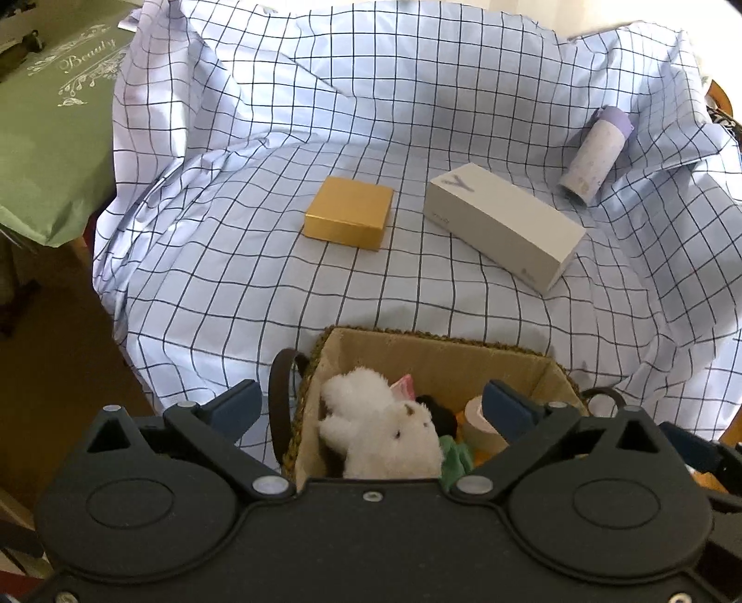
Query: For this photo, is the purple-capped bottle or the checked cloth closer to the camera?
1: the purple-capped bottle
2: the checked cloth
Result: 2
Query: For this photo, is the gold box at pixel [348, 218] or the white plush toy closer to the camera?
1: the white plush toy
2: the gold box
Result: 1
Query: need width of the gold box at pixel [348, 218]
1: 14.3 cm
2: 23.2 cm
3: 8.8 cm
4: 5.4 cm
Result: 3
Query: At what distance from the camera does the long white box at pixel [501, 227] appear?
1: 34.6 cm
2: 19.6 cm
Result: 1
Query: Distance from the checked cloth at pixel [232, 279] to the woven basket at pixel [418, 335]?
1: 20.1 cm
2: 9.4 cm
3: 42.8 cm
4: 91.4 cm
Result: 1
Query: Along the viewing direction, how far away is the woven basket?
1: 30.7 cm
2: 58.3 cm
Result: 1
